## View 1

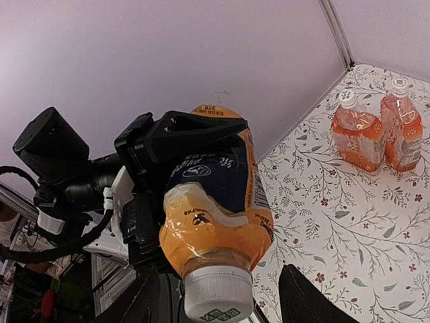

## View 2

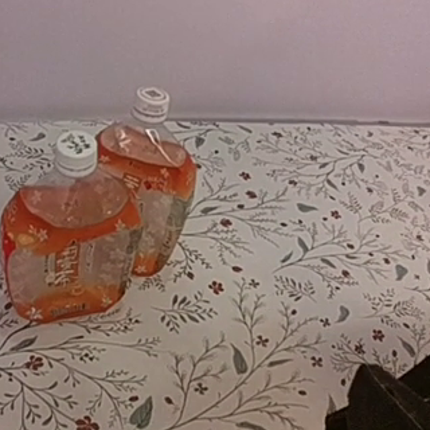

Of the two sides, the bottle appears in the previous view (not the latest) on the right.
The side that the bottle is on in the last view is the left.
